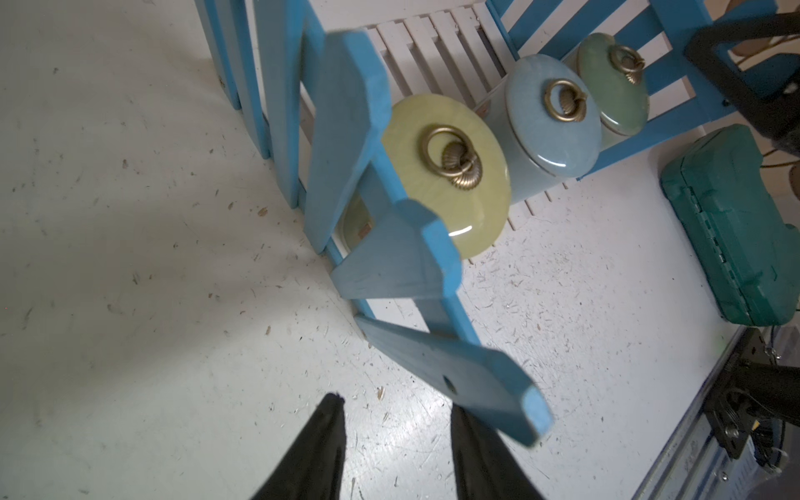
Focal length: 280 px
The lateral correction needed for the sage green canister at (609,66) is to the right.
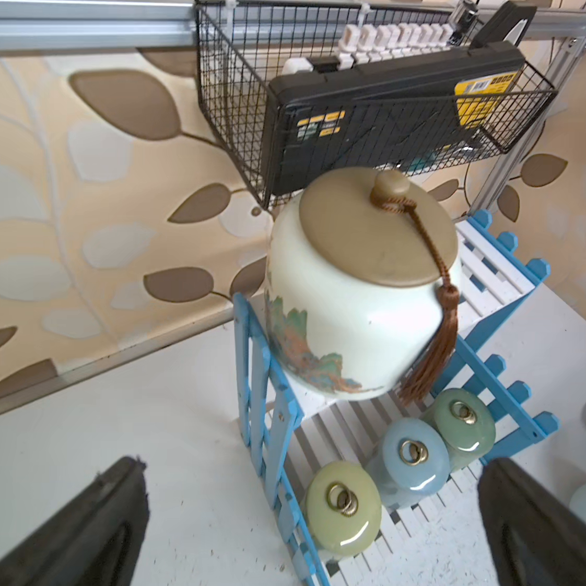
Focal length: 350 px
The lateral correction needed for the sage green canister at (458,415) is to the right.
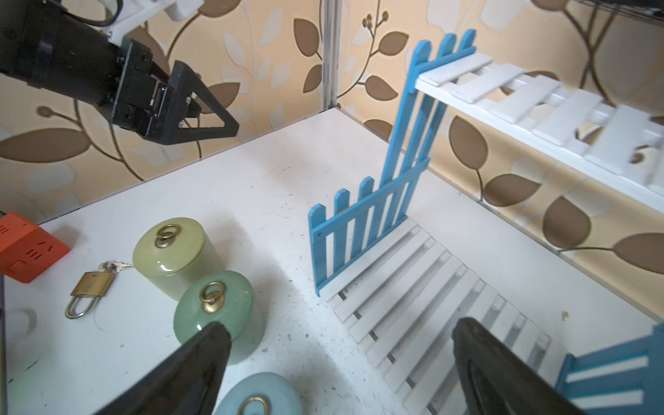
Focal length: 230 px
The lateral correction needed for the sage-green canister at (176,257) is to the left.
